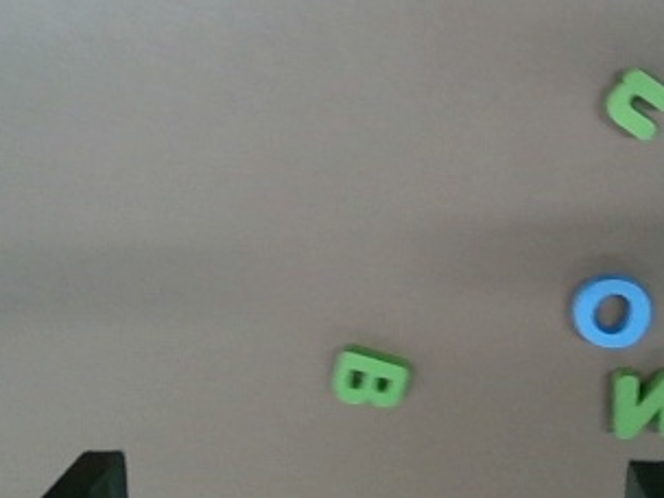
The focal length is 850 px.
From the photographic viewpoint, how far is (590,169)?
0.353 metres

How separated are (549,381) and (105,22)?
0.819 feet

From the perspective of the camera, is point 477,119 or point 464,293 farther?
point 464,293

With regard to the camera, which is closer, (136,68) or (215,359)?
(136,68)

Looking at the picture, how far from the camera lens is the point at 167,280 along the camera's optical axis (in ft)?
1.288

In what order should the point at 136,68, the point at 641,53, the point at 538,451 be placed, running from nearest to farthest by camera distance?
the point at 641,53
the point at 136,68
the point at 538,451

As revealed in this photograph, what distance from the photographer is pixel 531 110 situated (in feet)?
1.144

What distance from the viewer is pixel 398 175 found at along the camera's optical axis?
14.35 inches

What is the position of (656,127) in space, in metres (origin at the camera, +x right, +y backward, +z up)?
(0.135, -0.339, 0.050)

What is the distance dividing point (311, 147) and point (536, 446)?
6.84 inches

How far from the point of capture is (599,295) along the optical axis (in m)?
0.361

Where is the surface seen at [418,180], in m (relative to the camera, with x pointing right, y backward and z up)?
(0.038, -0.364, 0.030)

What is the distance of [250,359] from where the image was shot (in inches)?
15.71

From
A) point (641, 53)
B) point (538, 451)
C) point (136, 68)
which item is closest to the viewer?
point (641, 53)

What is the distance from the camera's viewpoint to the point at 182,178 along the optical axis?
0.377 metres

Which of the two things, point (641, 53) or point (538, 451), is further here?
point (538, 451)

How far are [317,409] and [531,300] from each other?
112mm

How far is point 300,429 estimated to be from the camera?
40.7 cm

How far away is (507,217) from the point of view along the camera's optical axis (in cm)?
36.4

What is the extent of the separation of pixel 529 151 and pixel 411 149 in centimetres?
5.1

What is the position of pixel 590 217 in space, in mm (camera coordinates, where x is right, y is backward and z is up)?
(113, -359, 14)

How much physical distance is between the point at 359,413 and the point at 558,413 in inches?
3.62
